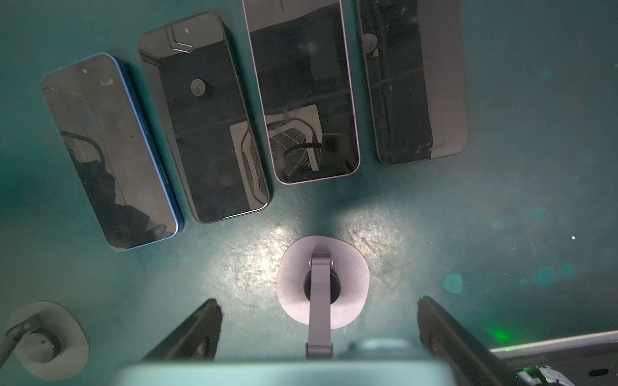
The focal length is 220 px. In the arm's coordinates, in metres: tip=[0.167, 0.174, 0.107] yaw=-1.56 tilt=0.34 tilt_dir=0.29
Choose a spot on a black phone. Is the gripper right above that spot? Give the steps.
Black phone: pixel (410, 31)
Where the gripper would land: (325, 232)
Error right in the image ~ 0.063 m
Error up in the image ~ 0.147 m
Image right, in the arm's axes = (cos(yaw), sin(yaw)) = (cos(-1.56), sin(-1.56)) = (0.011, -1.000)
Image up, in the arm's axes = (-sin(yaw), cos(yaw)) = (1.000, 0.011)
Move = error right * image right + error up * image up = 0.063 * (0.011, -1.000) + 0.147 * (1.000, 0.011) = (0.148, -0.061) m
Target = tip + move = (0.167, 0.174) + (0.148, -0.061) = (0.315, 0.113) m
Length of the move = sqrt(0.148**2 + (-0.061)**2) = 0.160 m
Lined up (within 0.02 m)? 0.160 >= 0.02, so no
